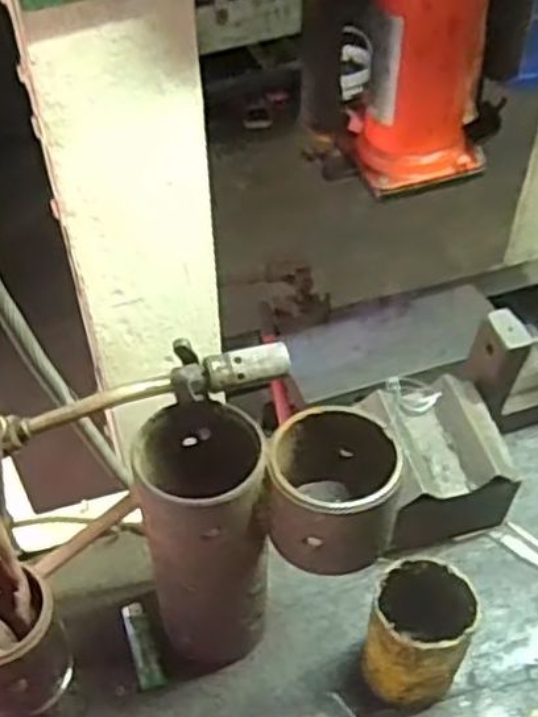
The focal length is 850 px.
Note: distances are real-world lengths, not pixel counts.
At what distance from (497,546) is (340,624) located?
0.169 m

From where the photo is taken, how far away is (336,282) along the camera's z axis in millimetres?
2460

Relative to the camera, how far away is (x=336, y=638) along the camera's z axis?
2.345 feet

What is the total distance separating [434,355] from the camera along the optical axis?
3.929 ft

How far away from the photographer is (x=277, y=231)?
2.534 m

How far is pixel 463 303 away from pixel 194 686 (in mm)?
732

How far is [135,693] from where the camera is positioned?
2.190 ft

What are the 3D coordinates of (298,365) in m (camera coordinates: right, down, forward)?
(0.039, 0.016, 1.174)

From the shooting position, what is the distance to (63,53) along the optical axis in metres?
0.659

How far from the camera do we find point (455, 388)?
2.551 feet

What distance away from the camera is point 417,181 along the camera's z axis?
965mm

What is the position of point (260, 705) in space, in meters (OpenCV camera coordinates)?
(-0.006, 0.289, 0.669)

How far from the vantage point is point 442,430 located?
764 mm

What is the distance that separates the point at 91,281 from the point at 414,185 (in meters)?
0.373

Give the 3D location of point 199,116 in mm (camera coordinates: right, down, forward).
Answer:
(-57, -187, 731)

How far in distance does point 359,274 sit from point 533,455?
1.610 m
